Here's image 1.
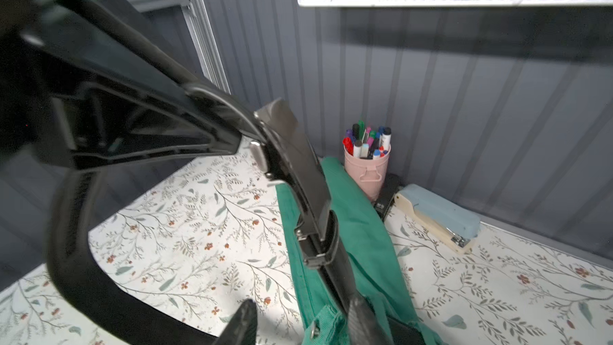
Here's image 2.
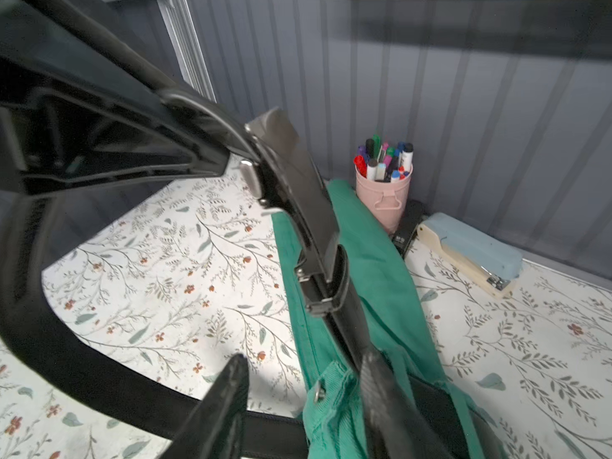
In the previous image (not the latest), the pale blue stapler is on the right.
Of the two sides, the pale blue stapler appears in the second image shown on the right.
